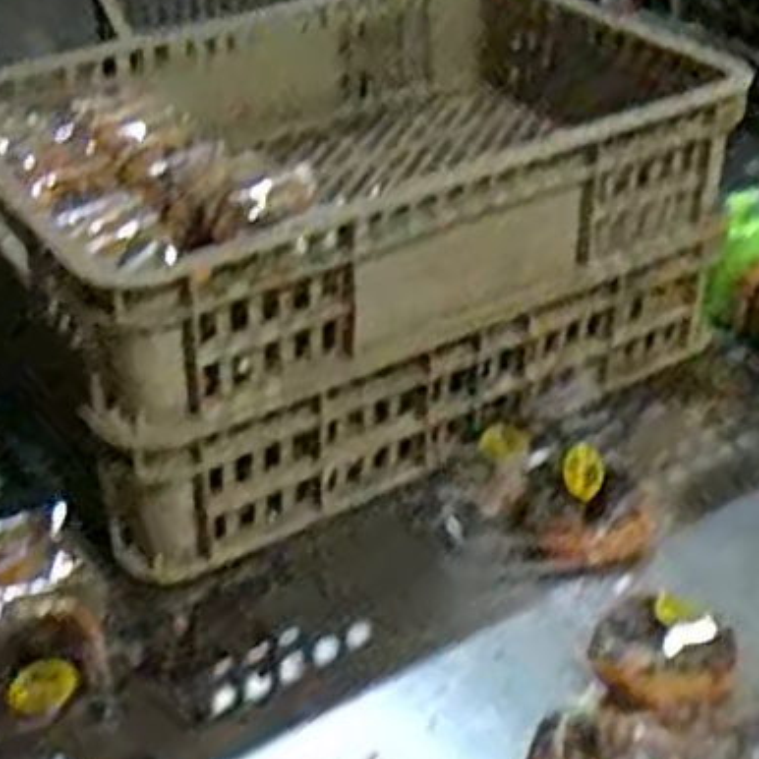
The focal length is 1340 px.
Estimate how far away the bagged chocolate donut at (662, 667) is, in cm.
87.7
